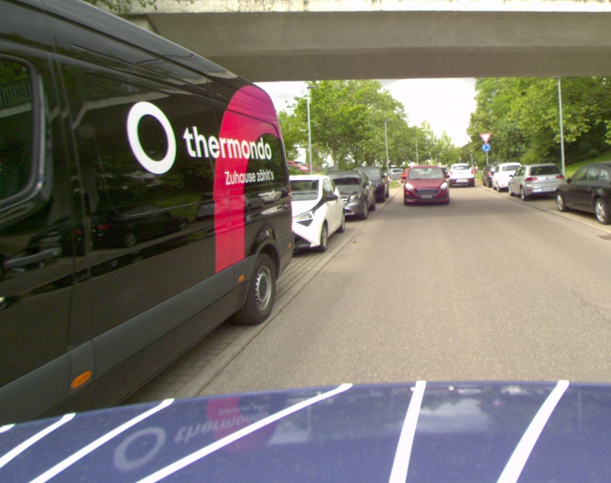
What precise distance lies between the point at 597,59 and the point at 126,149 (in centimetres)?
1512

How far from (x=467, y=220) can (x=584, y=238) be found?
4.08 meters

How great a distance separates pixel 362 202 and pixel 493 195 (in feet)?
34.2

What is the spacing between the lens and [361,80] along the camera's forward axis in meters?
14.0

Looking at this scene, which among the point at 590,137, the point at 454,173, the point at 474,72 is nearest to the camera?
the point at 474,72

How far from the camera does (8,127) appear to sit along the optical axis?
2187mm

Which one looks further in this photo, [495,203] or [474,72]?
[495,203]

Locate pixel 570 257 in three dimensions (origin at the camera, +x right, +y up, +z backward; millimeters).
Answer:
(4530, -371, -6501)

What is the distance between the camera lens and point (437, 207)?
15493 mm

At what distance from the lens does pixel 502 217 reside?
11.8 meters

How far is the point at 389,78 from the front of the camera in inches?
543

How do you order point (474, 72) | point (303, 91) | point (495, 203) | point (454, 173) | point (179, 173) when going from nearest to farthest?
point (179, 173), point (474, 72), point (495, 203), point (454, 173), point (303, 91)

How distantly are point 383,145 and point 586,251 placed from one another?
194 feet

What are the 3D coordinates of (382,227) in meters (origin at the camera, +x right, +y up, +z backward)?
(2.21, 0.35, -11.88)

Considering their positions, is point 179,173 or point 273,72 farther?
point 273,72

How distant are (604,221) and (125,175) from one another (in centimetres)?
981

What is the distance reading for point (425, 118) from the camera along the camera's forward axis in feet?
213

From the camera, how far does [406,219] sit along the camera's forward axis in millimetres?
13058

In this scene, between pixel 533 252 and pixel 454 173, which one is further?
pixel 454 173

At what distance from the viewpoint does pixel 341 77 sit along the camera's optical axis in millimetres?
13914

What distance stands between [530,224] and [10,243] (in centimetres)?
1075

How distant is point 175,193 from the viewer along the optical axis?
10.5ft

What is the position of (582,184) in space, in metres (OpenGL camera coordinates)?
(7.04, 1.30, -9.35)
